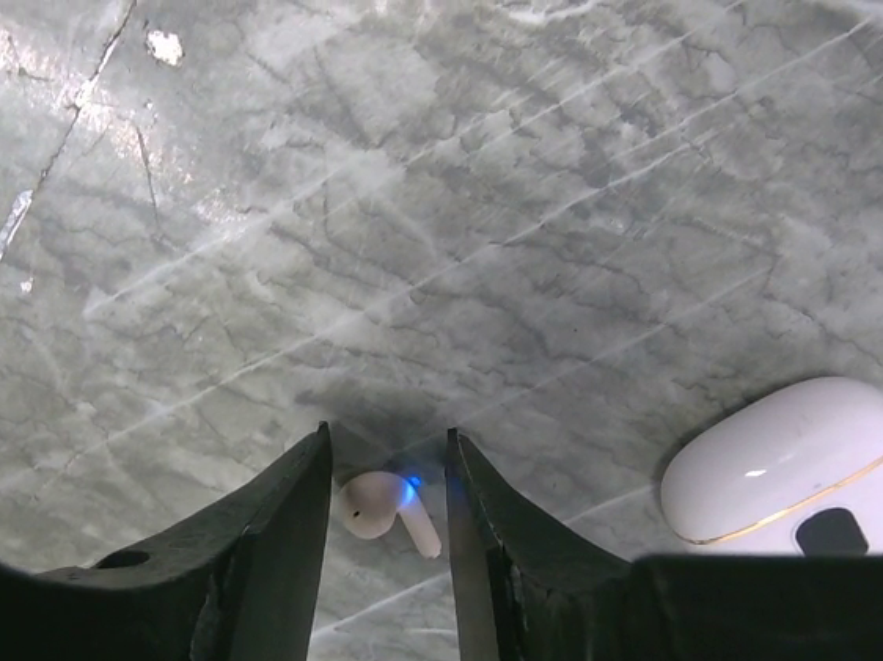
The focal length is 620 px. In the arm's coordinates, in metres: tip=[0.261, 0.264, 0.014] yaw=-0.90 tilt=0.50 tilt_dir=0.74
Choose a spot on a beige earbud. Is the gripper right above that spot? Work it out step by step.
Beige earbud: at (373, 495)
Where the gripper would land: (386, 445)
Offset right in the picture ≈ -0.002 m
Offset up in the picture ≈ -0.010 m
Picture right, in the arm's axes = (cos(yaw), sin(yaw)) = (cos(-0.90), sin(-0.90)) = (0.622, -0.783)
Picture up, in the arm's axes = (-sin(yaw), cos(yaw)) = (0.783, 0.622)
Move = offset right × picture right + offset up × picture up = -0.002 × (0.622, -0.783) + (-0.010) × (0.783, 0.622) = (-0.009, -0.005) m
Goal = tip + move = (0.261, 0.264) + (-0.009, -0.005) = (0.252, 0.259) m
Length of the move = √((-0.009)² + (-0.005)²) = 0.010 m
Lined up (within 0.02 m)? 0.010 < 0.02, so yes
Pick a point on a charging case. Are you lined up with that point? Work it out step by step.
Charging case: at (795, 474)
Where the gripper would land: (386, 445)
Offset right in the picture ≈ 0.088 m
Offset up in the picture ≈ 0.006 m (measured in the arm's xy plane; from this camera angle, the point appears below the landing spot)
Picture right, in the arm's axes = (cos(yaw), sin(yaw)) = (cos(-0.90), sin(-0.90)) = (0.622, -0.783)
Picture up, in the arm's axes = (-sin(yaw), cos(yaw)) = (0.783, 0.622)
Move = offset right × picture right + offset up × picture up = 0.088 × (0.622, -0.783) + 0.006 × (0.783, 0.622) = (0.059, -0.065) m
Goal = tip + move = (0.261, 0.264) + (0.059, -0.065) = (0.320, 0.199) m
Length of the move = √(0.059² + (-0.065)²) = 0.088 m
Lined up (within 0.02 m)? 0.088 ≥ 0.02, so no
